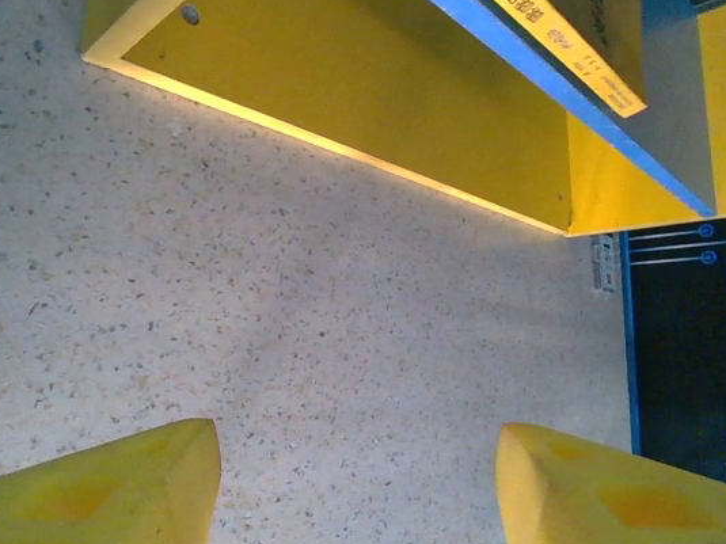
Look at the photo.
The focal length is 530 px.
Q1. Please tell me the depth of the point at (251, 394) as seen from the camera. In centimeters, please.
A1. 27.0 centimeters

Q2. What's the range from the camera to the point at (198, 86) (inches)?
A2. 9.8 inches

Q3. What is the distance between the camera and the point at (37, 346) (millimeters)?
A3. 199 millimeters

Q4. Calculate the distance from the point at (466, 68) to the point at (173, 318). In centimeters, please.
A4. 32.0 centimeters

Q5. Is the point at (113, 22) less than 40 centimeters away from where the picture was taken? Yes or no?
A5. yes

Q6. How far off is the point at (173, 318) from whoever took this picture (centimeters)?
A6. 24.1 centimeters

